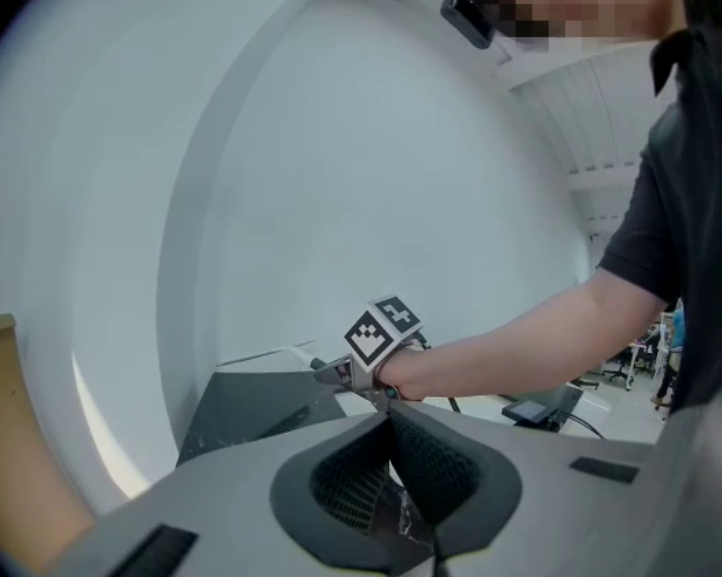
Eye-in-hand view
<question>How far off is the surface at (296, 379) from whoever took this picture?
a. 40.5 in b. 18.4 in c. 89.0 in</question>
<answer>b</answer>
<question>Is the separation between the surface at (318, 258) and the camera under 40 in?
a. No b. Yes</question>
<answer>b</answer>
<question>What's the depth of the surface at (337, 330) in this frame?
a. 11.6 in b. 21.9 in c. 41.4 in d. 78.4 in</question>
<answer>b</answer>
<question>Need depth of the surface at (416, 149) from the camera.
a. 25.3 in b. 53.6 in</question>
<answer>a</answer>
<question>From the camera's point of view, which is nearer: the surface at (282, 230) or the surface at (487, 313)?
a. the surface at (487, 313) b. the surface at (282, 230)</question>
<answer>b</answer>
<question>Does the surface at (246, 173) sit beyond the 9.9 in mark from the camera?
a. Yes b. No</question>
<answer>a</answer>
